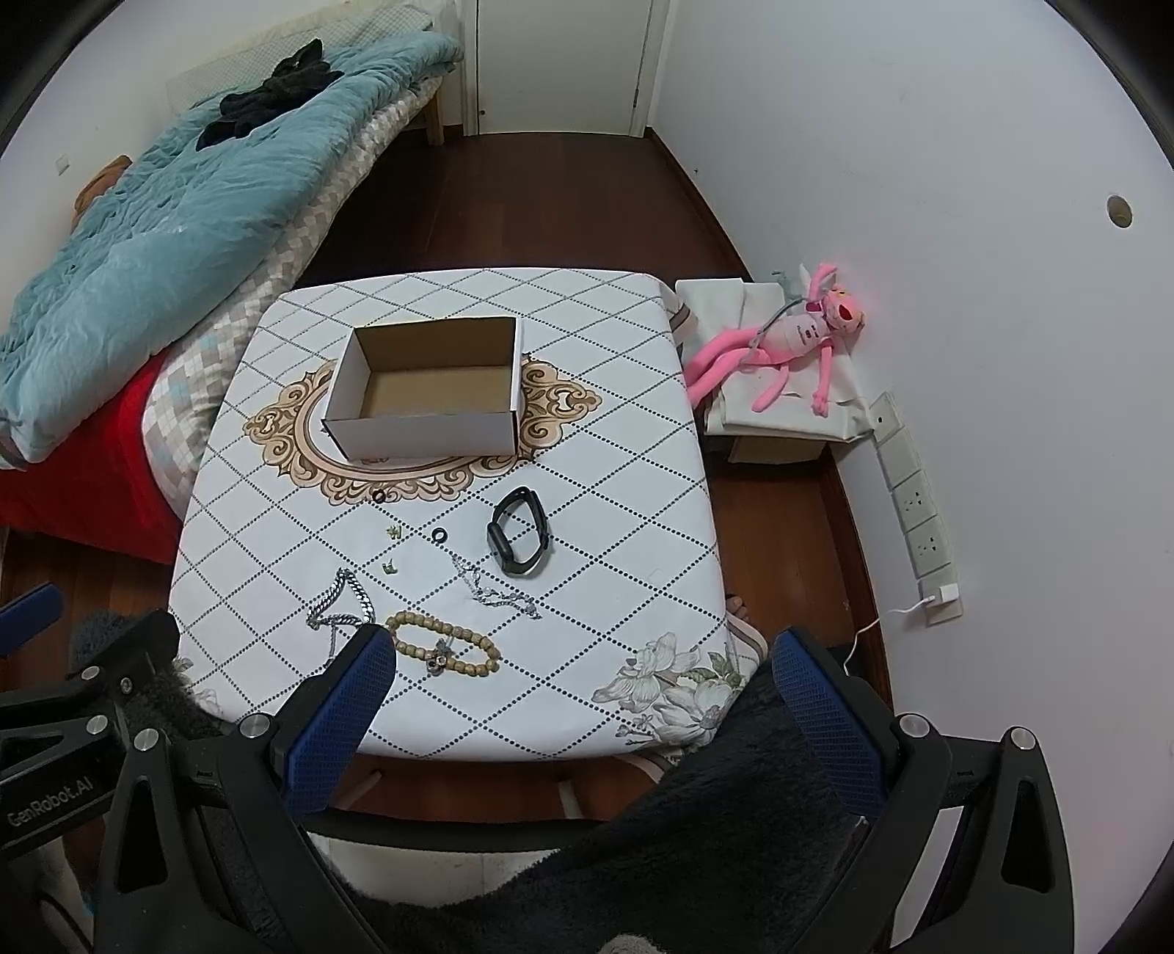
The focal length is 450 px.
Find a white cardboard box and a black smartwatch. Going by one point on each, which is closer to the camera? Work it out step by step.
White cardboard box: pixel (413, 389), depth ≈ 44.9 cm
Black smartwatch: pixel (499, 544), depth ≈ 36.6 cm
Compare the depths: 36.6 < 44.9
Closer to the camera: black smartwatch
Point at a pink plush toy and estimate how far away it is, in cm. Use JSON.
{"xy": [833, 312], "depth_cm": 71.6}
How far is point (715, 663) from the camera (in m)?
0.357
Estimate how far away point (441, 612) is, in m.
0.358
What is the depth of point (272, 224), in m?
0.495
